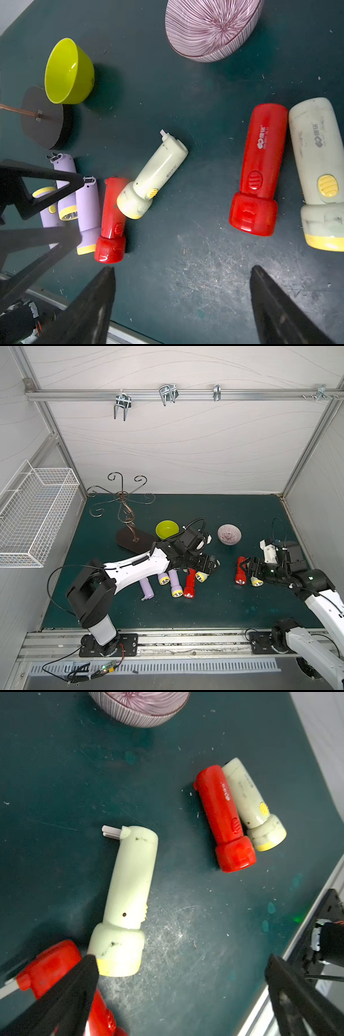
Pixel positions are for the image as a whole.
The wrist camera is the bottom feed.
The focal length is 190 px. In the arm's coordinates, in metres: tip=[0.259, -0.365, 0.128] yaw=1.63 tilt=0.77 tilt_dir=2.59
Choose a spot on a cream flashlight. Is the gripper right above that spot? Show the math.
Cream flashlight: pixel (130, 885)
Going straight down, the gripper lands at: (137, 933)
Error right in the image ≈ -0.006 m
Error up in the image ≈ 0.038 m
Image right, in the arm's axes = (cos(yaw), sin(yaw)) = (cos(1.63), sin(1.63)) = (-0.059, 0.998)
Image up, in the arm's axes = (-sin(yaw), cos(yaw)) = (-0.998, -0.059)
Move = error right × image right + error up × image up = -0.006 × (-0.059, 0.998) + 0.038 × (-0.998, -0.059) = (-0.038, -0.008) m
Target = tip + move = (0.259, -0.365) + (-0.038, -0.008) = (0.221, -0.373) m
Length of the move = √((-0.038)² + (-0.008)²) = 0.039 m
Lined up (within 0.02 m)? 0.039 ≥ 0.02, so no
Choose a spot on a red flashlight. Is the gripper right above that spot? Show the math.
Red flashlight: pixel (46, 972)
Going straight down, the gripper lands at: (137, 933)
Error right in the image ≈ -0.063 m
Error up in the image ≈ -0.020 m
Image right, in the arm's axes = (cos(yaw), sin(yaw)) = (cos(1.63), sin(1.63)) = (-0.059, 0.998)
Image up, in the arm's axes = (-sin(yaw), cos(yaw)) = (-0.998, -0.059)
Move = error right × image right + error up × image up = -0.063 × (-0.059, 0.998) + (-0.020) × (-0.998, -0.059) = (0.024, -0.062) m
Target = tip + move = (0.259, -0.365) + (0.024, -0.062) = (0.283, -0.427) m
Length of the move = √(0.024² + (-0.062)²) = 0.066 m
Lined up (within 0.02 m)? 0.066 ≥ 0.02, so no
